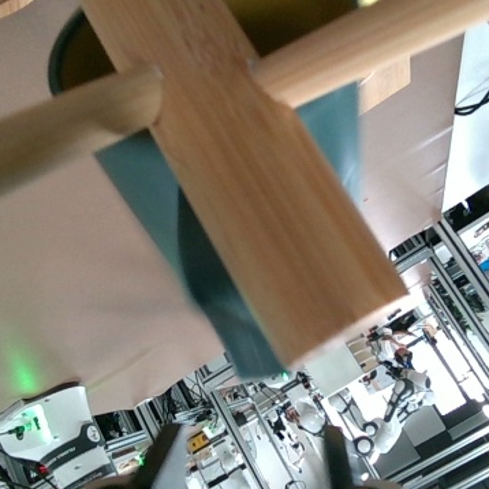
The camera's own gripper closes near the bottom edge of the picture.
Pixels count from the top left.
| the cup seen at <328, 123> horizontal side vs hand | right |
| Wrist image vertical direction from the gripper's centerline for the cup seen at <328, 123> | up |
